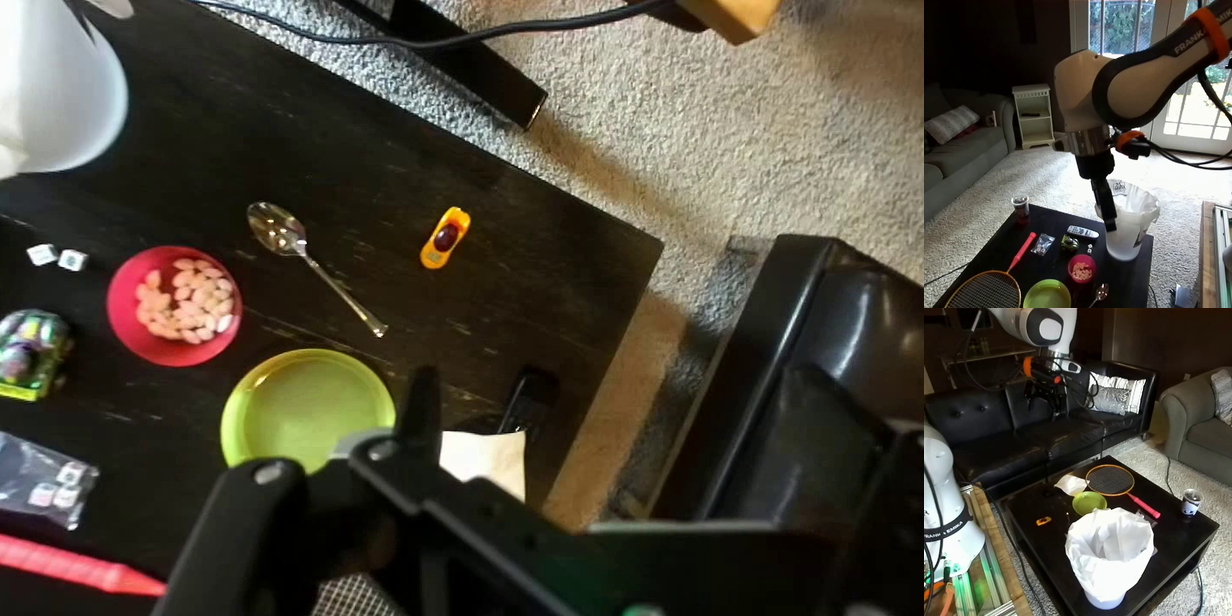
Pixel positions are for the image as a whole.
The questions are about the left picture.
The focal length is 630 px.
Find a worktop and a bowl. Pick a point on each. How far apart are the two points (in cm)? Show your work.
Worktop: at (542, 288), depth ≈ 76.1 cm
Bowl: at (125, 311), depth ≈ 64.5 cm
Gap in the image plane ≈ 43.6 cm
Depth gap = 76.1 − 64.5 = 11.6 cm
Total distance = √(gap in the image plane² + depth gap²) = √(43.6² + 11.6²) = 45.1 cm
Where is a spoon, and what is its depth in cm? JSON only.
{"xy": [296, 246], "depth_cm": 67.2}
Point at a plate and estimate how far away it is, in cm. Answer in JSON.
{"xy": [308, 404], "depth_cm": 72.9}
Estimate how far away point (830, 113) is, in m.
1.255
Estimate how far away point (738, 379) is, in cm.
105.2
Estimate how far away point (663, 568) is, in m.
0.086
